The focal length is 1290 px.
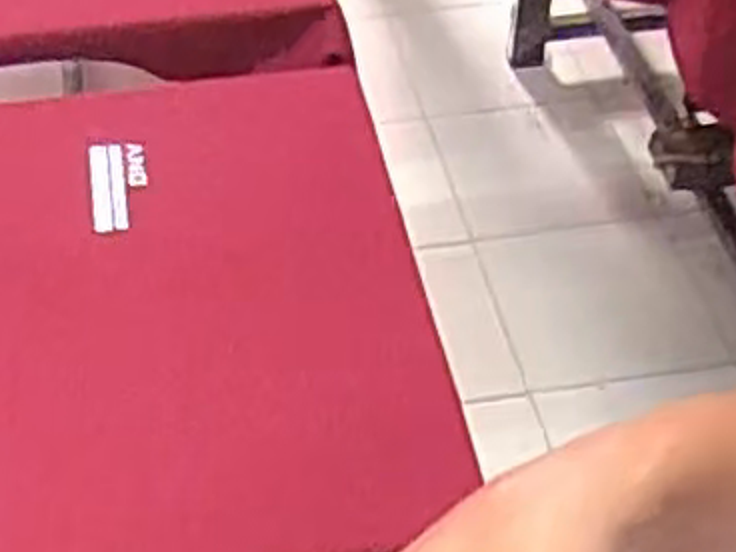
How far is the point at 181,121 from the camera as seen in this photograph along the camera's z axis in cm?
91.0

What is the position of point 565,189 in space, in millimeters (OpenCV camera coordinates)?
(345, -153, 2292)

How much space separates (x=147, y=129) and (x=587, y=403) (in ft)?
3.900

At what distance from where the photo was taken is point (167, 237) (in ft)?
2.808

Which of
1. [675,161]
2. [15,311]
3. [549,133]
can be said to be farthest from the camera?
[549,133]

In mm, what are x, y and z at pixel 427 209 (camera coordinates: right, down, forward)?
(98, -112, 2163)

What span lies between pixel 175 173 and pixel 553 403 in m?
1.135

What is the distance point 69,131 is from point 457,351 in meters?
1.245

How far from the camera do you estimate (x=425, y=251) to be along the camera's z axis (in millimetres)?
2136

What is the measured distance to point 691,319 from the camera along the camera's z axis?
7.203ft

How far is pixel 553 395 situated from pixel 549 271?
316 mm

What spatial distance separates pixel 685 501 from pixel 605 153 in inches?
80.00

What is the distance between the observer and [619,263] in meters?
2.212

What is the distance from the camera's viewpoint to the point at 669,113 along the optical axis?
2197 millimetres

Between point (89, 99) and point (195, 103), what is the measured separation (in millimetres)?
76

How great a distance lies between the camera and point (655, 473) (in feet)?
1.251

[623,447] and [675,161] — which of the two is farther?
[675,161]

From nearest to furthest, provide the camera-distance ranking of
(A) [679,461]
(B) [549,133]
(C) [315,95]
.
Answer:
(A) [679,461], (C) [315,95], (B) [549,133]

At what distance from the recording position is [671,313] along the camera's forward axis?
7.191 feet

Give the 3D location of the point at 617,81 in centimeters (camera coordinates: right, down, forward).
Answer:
(48.5, -38.1, 255.1)

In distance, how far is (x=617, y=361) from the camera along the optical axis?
7.059 feet

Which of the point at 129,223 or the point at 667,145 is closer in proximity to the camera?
the point at 129,223
